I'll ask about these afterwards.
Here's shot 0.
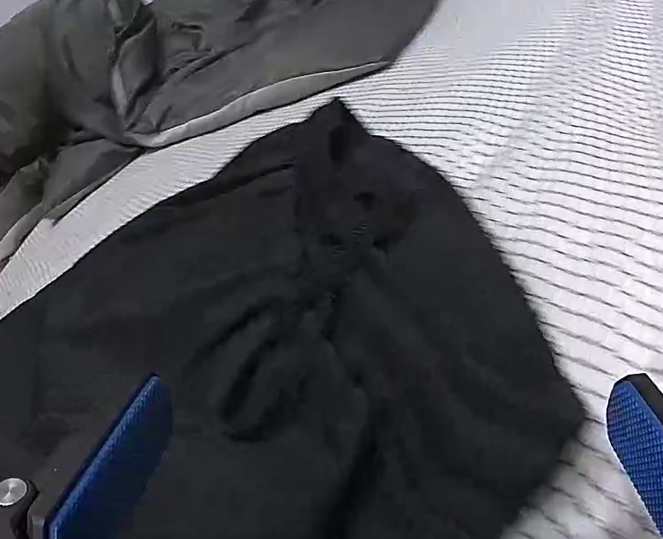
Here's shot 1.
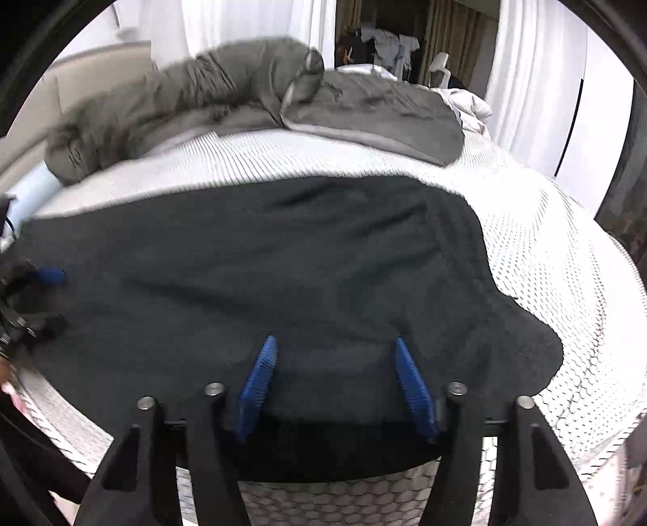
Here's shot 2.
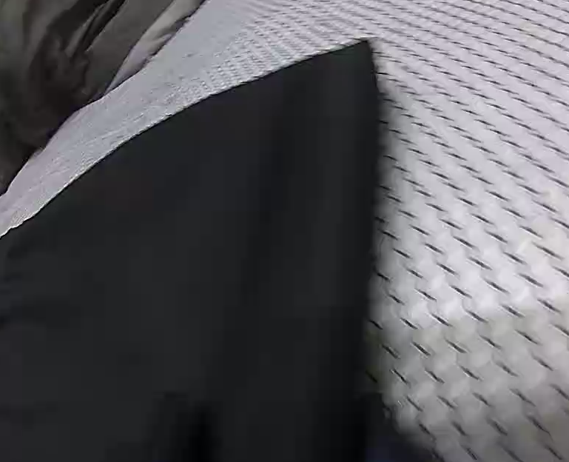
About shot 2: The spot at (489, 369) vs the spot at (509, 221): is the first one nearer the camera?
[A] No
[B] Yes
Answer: B
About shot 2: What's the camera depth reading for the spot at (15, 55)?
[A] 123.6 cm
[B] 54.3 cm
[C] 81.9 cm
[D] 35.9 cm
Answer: B
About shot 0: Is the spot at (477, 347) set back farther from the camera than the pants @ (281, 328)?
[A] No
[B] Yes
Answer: A
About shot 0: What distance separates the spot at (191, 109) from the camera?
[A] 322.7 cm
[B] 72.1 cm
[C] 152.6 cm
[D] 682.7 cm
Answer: B
